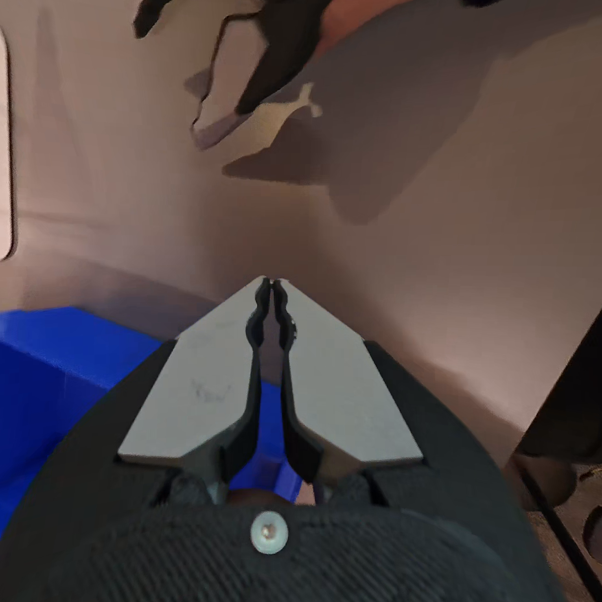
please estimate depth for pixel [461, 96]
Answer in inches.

8.6 inches

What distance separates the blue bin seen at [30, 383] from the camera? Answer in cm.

29.7 centimeters

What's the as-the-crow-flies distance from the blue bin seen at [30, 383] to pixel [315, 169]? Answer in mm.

347 millimeters

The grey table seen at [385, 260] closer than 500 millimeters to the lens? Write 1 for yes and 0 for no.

1

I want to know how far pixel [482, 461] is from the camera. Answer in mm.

67 millimeters

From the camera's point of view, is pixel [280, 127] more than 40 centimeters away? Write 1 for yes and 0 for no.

0

